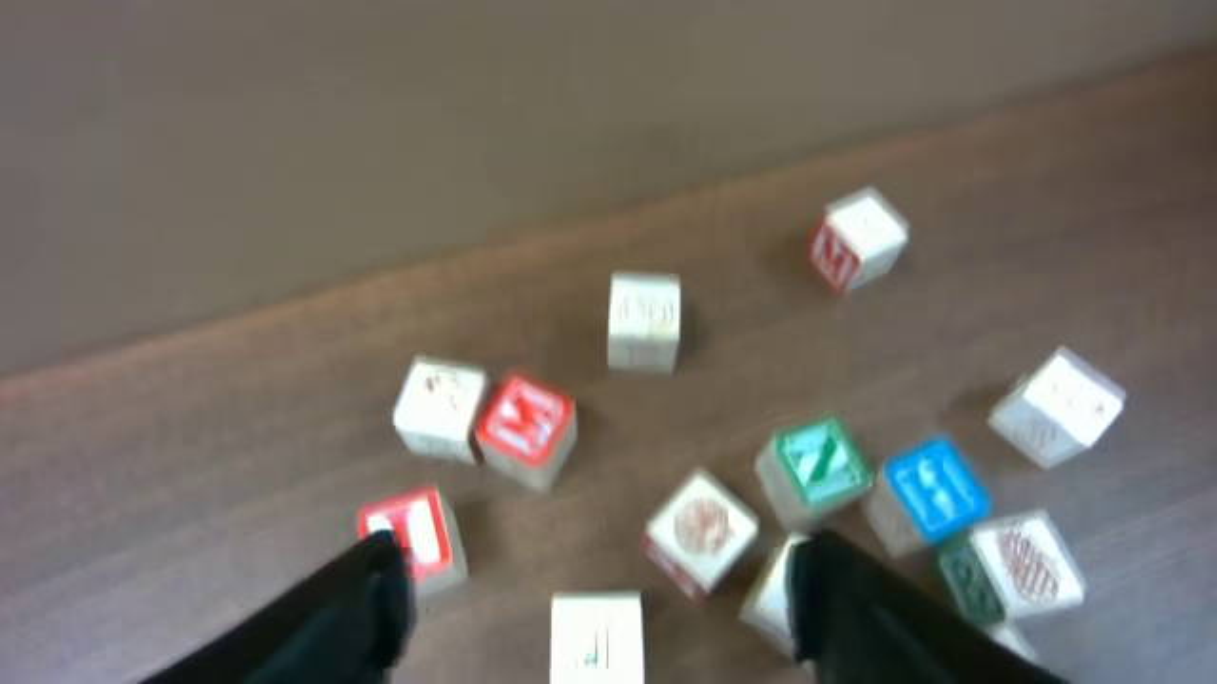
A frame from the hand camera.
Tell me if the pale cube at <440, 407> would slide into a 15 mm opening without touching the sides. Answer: no
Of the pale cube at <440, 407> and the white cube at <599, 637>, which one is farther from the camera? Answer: the pale cube
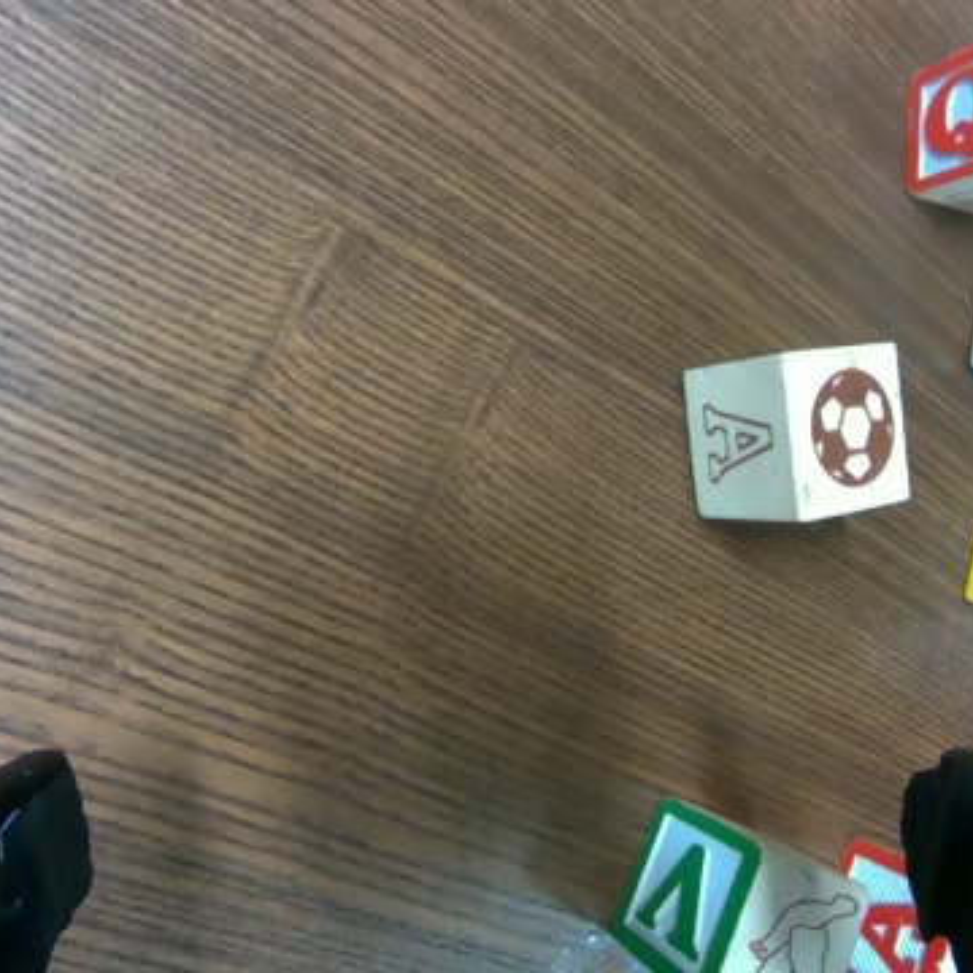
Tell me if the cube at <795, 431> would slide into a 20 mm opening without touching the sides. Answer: no
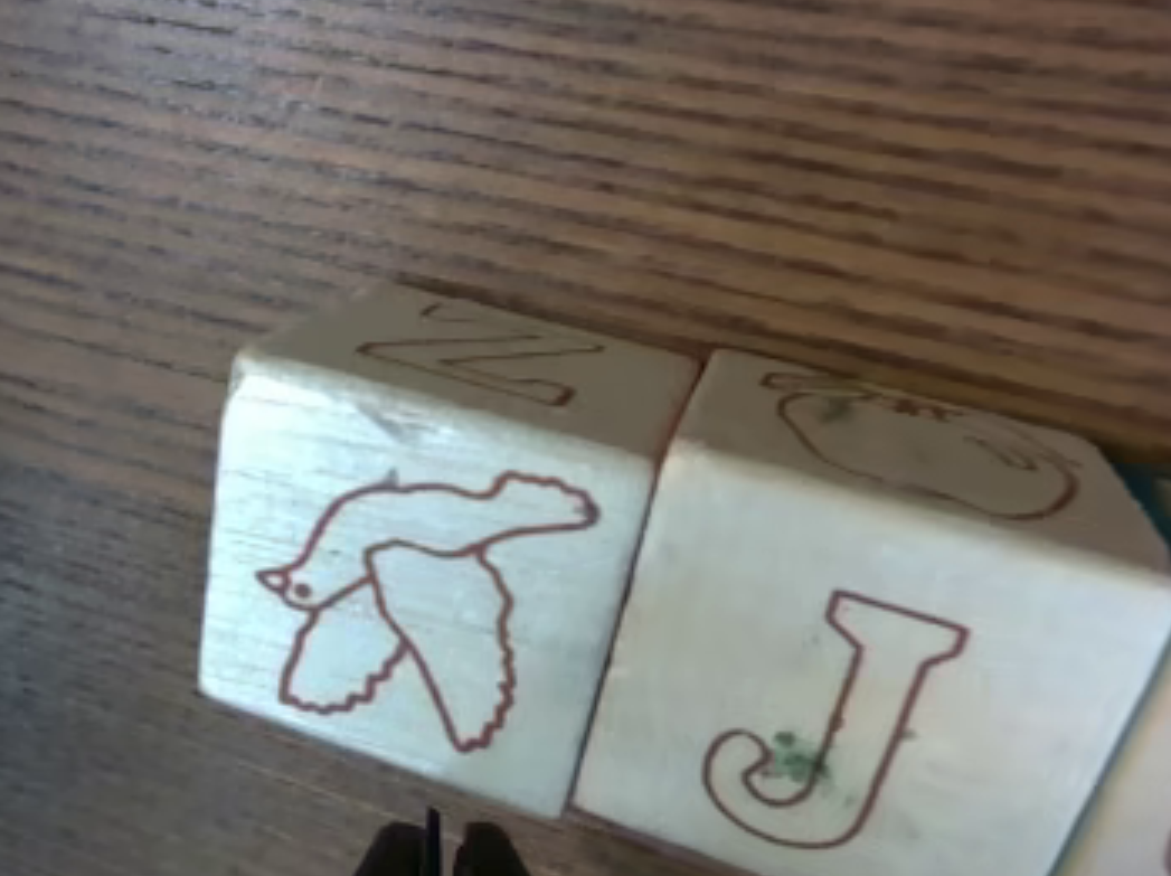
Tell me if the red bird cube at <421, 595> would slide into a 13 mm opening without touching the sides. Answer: no
